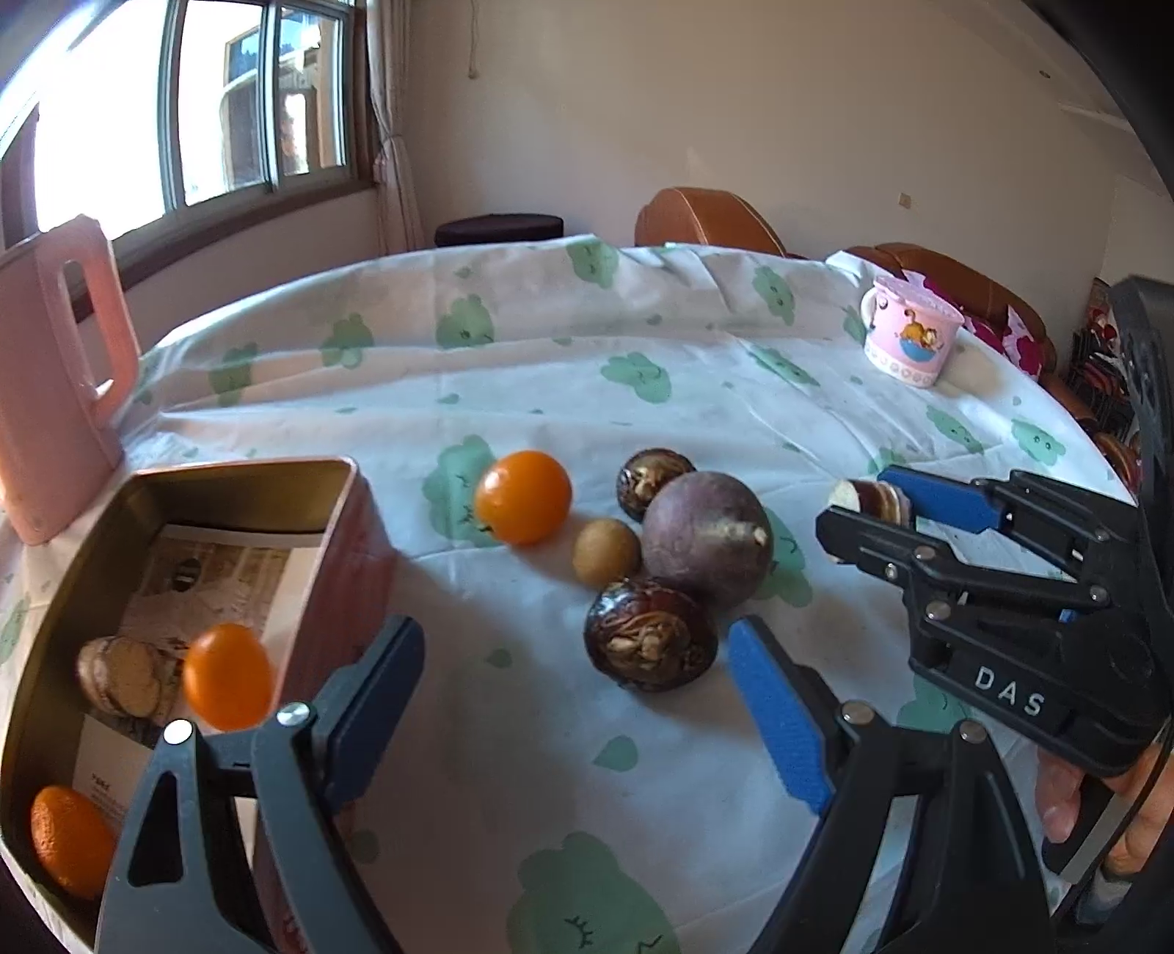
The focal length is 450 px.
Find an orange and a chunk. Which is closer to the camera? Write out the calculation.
Orange: at (523, 497), depth ≈ 16.6 cm
Chunk: at (866, 501), depth ≈ 13.6 cm
Comparison: 13.6 < 16.6
Closer to the camera: chunk
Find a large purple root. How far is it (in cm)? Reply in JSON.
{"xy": [706, 540], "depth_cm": 13.1}
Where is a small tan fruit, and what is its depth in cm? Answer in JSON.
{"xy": [606, 552], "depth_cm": 15.2}
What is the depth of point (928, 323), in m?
0.282
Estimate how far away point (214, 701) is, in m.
0.094
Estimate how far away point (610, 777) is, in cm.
11.4
